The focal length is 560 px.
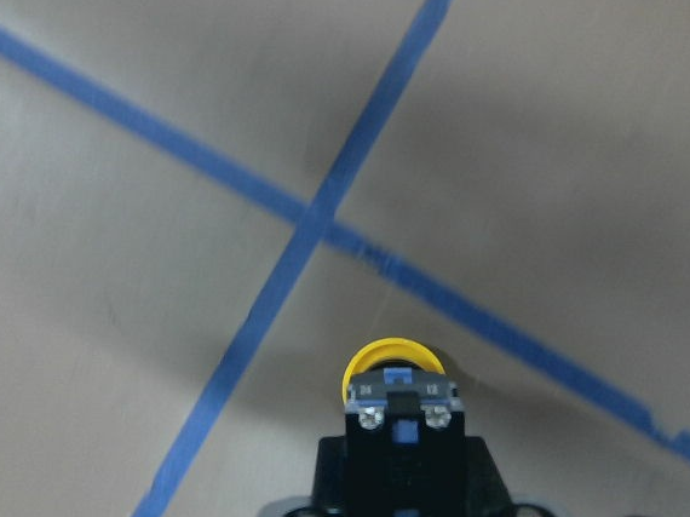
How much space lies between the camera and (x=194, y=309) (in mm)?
221

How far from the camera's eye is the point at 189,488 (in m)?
0.219

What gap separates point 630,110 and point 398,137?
89 millimetres

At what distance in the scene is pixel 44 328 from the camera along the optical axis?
0.225 m

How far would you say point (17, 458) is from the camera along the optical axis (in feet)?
0.731

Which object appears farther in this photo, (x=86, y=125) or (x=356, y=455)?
(x=86, y=125)

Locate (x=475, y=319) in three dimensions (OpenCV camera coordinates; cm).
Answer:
(5.0, 2.3, 21.5)

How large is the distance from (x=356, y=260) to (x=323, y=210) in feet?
0.078

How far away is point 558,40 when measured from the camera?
217 mm

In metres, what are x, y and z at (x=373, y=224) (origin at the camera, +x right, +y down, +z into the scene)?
(0.011, -0.013, 0.219)

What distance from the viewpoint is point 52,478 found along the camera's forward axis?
0.728ft

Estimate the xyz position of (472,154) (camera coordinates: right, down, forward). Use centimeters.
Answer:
(5.0, -4.0, 21.8)

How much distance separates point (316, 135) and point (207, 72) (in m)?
0.050

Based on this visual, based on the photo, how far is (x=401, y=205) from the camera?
0.218m

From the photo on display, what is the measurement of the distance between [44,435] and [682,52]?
29.0 cm

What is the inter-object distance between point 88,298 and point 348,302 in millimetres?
103

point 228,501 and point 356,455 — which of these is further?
point 228,501

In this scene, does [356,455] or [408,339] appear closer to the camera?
[356,455]

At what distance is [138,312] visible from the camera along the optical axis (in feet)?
0.731

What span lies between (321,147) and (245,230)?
0.044 meters

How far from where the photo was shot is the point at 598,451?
21.1 centimetres
